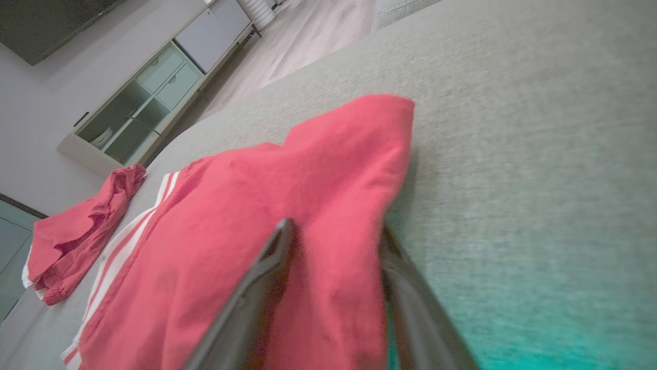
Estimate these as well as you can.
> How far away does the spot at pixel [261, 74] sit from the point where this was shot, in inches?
About 70.4 in
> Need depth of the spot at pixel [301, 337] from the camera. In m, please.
About 0.083 m
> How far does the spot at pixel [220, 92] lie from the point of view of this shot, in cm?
About 212.3 cm
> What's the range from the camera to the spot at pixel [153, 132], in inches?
About 68.6 in
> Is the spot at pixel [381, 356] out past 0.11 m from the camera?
No
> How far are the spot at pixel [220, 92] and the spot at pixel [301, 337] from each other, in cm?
About 244.6 cm
